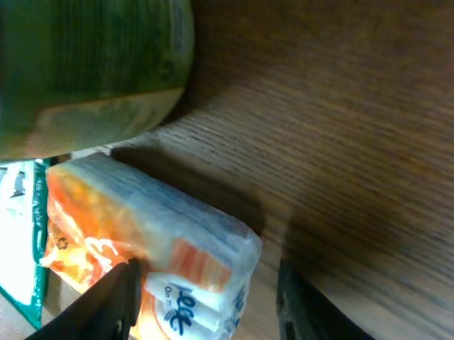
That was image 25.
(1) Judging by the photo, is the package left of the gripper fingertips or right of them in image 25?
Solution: left
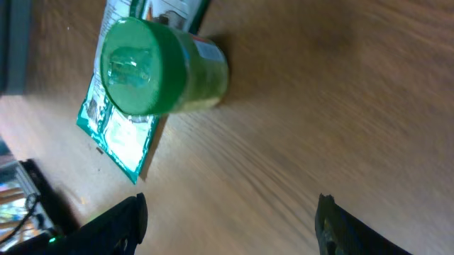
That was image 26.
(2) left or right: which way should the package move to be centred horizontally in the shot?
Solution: right
